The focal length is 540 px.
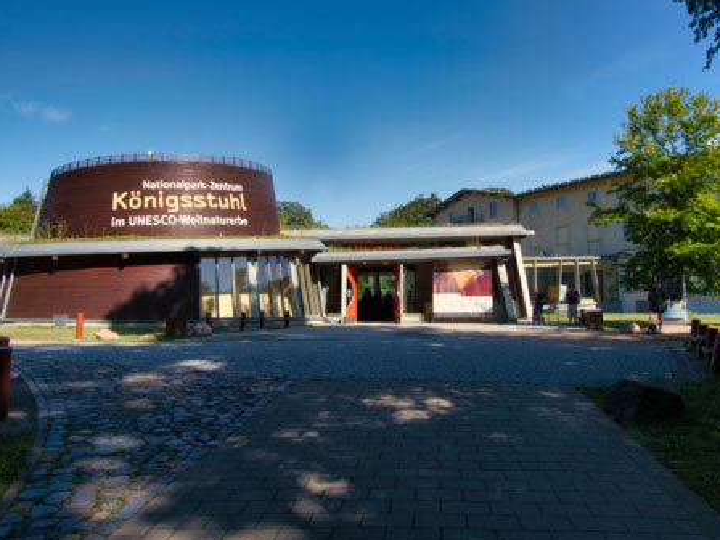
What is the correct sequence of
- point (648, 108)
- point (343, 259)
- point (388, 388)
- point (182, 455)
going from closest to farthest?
point (182, 455) < point (388, 388) < point (648, 108) < point (343, 259)

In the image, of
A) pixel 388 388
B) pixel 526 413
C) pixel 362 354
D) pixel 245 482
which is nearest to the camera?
pixel 245 482

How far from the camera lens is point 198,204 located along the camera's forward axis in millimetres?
22782

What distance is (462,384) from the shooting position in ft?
27.0

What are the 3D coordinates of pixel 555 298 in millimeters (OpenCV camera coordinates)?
(11025, 1554, 29826)

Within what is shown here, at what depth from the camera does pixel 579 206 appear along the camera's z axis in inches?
1369

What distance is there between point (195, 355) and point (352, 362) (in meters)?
3.28

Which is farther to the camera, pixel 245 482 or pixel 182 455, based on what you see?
pixel 182 455

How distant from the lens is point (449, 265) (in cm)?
2200

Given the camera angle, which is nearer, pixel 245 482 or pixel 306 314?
pixel 245 482

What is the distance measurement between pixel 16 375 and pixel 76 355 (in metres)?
2.87

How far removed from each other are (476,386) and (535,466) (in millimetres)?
3411

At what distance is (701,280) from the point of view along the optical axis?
14.9 meters

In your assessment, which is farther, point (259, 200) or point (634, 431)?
point (259, 200)

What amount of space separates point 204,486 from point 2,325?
20698 mm

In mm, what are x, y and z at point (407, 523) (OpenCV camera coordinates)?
(325, 1640, 3652)

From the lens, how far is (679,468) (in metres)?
4.62

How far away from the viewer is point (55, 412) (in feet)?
21.1

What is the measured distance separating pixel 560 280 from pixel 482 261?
9.87m

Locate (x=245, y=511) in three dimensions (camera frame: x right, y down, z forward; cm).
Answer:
(-76, 163, 391)

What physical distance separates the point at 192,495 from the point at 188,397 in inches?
134

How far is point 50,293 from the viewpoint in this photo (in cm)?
2187

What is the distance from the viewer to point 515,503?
12.8ft
